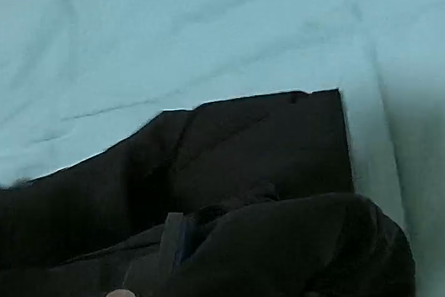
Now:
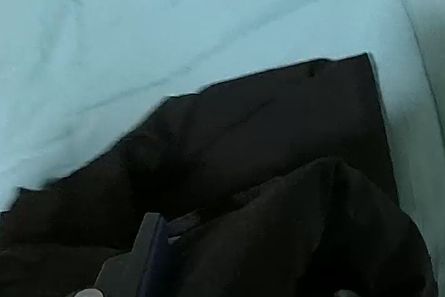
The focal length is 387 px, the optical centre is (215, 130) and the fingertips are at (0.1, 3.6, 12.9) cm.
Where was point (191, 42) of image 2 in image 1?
[184, 69]
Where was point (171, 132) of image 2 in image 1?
[167, 141]
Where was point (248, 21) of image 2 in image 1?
[238, 57]
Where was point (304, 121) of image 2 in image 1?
[281, 139]
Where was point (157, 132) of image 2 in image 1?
[155, 140]
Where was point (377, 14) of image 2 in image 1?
[349, 63]
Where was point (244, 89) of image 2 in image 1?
[230, 111]
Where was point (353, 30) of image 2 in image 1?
[328, 74]
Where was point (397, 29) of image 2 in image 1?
[364, 76]
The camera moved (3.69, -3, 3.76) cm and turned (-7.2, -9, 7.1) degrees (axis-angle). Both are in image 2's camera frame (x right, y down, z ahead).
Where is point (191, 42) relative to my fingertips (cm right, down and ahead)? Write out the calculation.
In image 1: (184, 69)
Lens distortion: small
Corrected for the turn = (184, 69) rotated by (7.2, 9, -7.1) degrees = (234, 19)
Disparity in x = 234 - 191 = 43 px
Pixels from centre = 234 - 215 = 19 px
Depth = (focal length * move right - pixels from centre * move ahead) / disparity = (387 * 3.69 - 19 * 3.76) / 43 = (1428.03 - 71.44) / 43 = 1356.59 / 43 = 31.5 cm
Right of the camera = (x - centre x) * depth / focal length = (191 - 215) * 31.5 / 387 = -2.0 cm
Down from the camera = (y - centre y) * depth / focal length = (42 - 130) * 31.5 / 387 = -7.2 cm
From the fingertips = (right, down, depth) - fingertips = (-2.0, -7.2, 31.5) - (0.1, 3.6, 12.9) = (-2.1, -10.8, 18.6) cm
Would closing now pinch that exact spot? no
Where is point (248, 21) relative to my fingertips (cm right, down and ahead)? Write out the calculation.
In image 1: (238, 57)
Lens distortion: small
Corrected for the turn = (238, 57) rotated by (7.2, 9, -7.1) degrees = (289, -3)
Disparity in x = 289 - 248 = 41 px
Pixels from centre = 289 - 215 = 74 px
Depth = (focal length * move right - pixels from centre * move ahead) / disparity = (387 * 3.69 - 74 * 3.76) / 41 = (1428.03 - 278.24) / 41 = 1149.79 / 41 = 28.0 cm
Right of the camera ≈ 2.5 cm
Down from the camera ≈ -8.1 cm
From the fingertips = (right, down, depth) - fingertips = (2.5, -8.1, 28.0) - (0.1, 3.6, 12.9) = (2.4, -11.7, 15.1) cm
Would closing now pinch that exact spot? no
